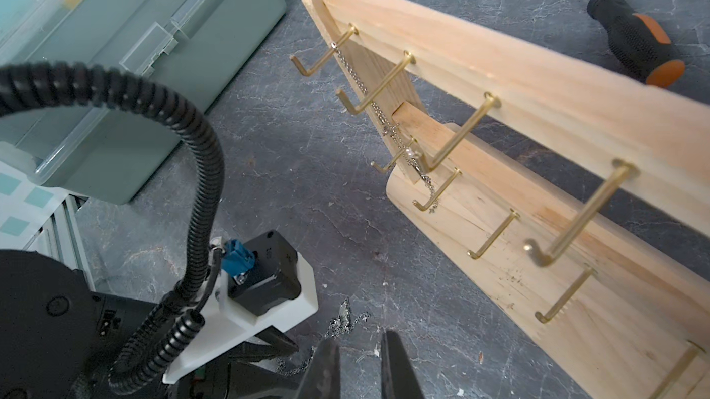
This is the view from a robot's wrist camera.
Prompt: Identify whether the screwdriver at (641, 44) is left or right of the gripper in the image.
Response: Right.

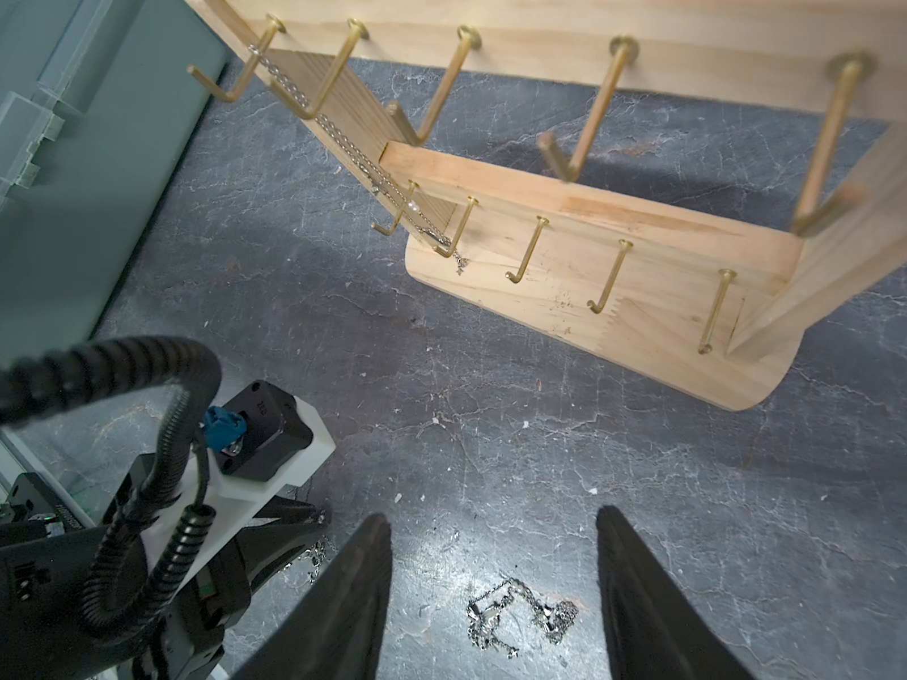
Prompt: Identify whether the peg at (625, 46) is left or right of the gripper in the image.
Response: Right.

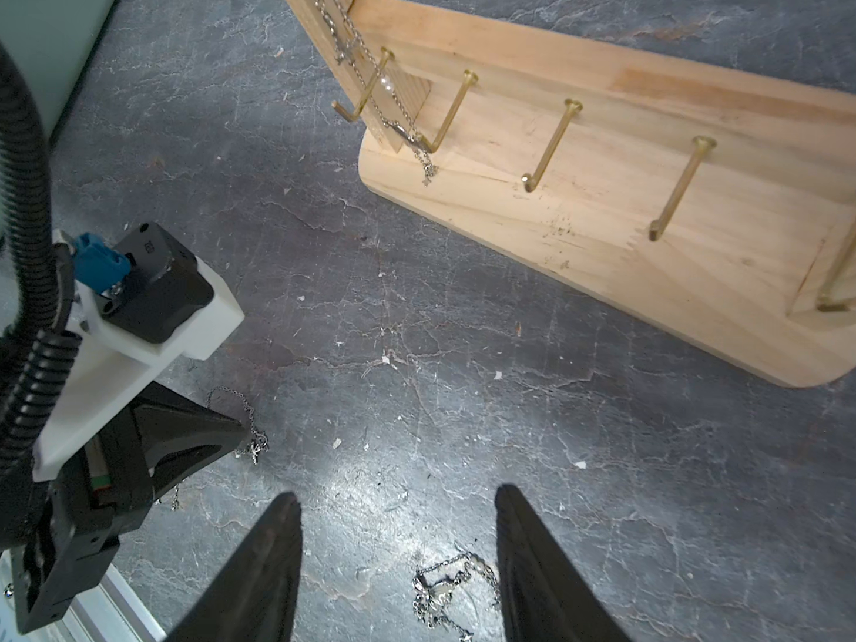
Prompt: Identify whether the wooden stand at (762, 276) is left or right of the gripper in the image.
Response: Right.

